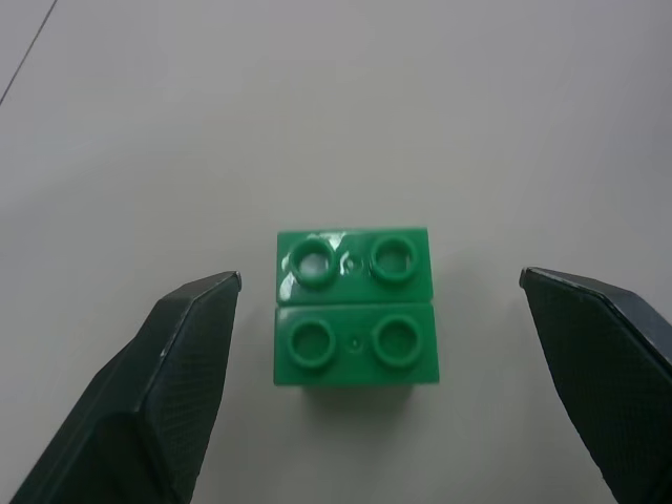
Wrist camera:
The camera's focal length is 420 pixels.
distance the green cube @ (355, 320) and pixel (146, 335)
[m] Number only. 0.042
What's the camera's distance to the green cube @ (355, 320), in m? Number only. 0.090
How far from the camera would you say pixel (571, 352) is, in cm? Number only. 8.0
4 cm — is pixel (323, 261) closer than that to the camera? No.
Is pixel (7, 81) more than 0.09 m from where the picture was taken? Yes.
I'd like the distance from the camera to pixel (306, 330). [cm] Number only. 9.2
